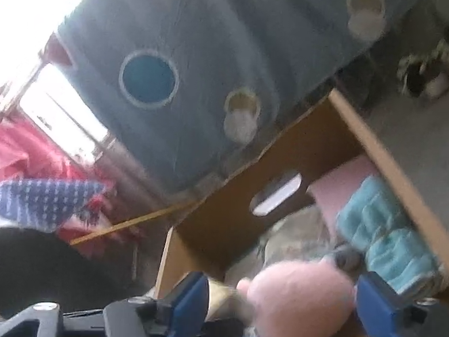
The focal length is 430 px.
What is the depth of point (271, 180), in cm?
58.4
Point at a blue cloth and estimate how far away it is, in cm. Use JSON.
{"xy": [186, 63], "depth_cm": 138.6}
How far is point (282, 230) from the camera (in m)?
0.578
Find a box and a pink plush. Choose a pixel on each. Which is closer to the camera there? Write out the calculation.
Box: pixel (221, 227), depth ≈ 60.3 cm
Pink plush: pixel (301, 302), depth ≈ 39.8 cm
Compare the depths: 39.8 < 60.3
Closer: pink plush
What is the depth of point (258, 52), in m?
1.375
